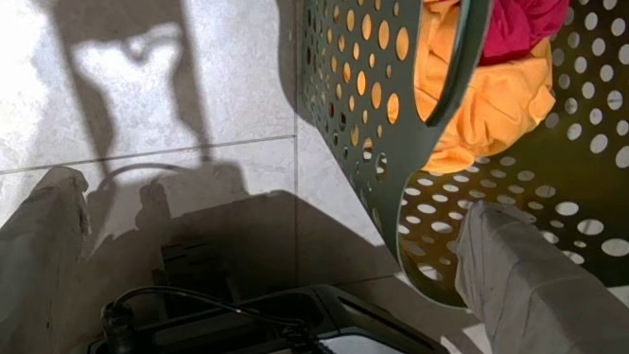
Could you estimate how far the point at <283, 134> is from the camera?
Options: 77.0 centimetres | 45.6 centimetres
77.0 centimetres
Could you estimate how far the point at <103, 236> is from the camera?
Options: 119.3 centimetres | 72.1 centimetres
72.1 centimetres
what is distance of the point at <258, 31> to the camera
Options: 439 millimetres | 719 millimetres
719 millimetres
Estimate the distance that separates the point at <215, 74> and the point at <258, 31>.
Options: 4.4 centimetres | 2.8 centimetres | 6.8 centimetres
6.8 centimetres
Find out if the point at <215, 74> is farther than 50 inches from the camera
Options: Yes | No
No
